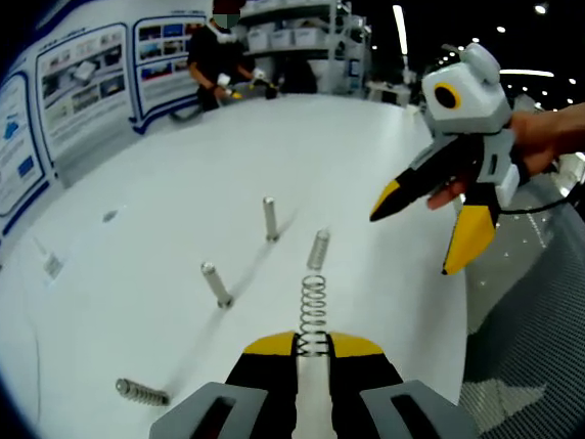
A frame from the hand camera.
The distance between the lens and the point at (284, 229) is 28.0 cm.
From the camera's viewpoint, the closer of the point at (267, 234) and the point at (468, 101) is the point at (468, 101).
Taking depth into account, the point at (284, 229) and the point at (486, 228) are 22.6 cm apart.
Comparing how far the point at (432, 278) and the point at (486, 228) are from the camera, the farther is the point at (432, 278).
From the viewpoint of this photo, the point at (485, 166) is 11.1 cm away.
